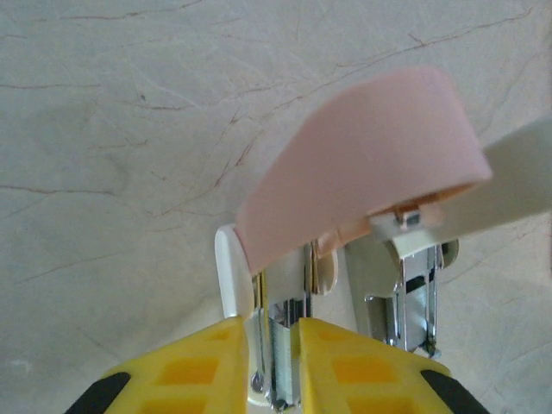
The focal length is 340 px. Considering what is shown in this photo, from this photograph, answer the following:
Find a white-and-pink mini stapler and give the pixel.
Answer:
[362, 164]

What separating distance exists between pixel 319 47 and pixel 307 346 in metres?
0.086

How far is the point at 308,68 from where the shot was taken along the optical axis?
0.104 m

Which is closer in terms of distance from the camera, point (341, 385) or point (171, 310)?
point (341, 385)

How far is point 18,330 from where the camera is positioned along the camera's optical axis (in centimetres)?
8.5

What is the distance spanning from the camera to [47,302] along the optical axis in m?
0.087

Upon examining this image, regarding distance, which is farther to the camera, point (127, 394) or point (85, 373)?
point (85, 373)

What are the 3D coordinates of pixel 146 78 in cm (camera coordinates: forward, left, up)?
(8.6, 3.2, 3.3)

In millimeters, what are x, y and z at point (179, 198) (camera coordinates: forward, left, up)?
(96, 26, 3)

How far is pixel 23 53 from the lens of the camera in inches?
2.97

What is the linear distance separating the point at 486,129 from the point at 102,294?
15.7 cm

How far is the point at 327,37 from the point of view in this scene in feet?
0.343

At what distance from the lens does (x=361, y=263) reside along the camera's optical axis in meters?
0.115

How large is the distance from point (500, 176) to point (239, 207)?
6.6 centimetres

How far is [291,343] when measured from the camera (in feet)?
0.298

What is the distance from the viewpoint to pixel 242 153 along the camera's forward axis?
101 millimetres

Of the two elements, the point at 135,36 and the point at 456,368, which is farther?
the point at 456,368

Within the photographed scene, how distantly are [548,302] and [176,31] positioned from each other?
23.1cm
